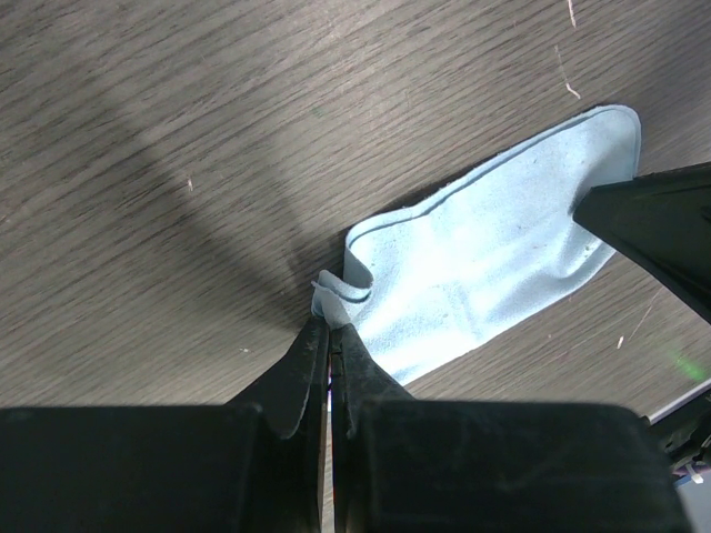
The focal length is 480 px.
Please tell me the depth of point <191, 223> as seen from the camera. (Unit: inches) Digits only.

4.5

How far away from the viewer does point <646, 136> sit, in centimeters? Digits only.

16.3

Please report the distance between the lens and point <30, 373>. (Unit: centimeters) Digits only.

11.9

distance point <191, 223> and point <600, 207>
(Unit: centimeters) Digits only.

12.7

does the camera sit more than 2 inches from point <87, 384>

yes

